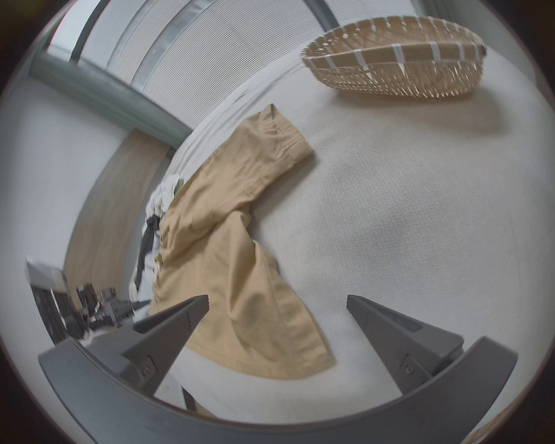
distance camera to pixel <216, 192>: 7.9 inches
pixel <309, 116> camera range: 7.5 inches
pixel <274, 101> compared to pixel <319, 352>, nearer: pixel <319, 352>
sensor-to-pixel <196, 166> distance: 18.7 inches
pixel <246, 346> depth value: 5.0 inches
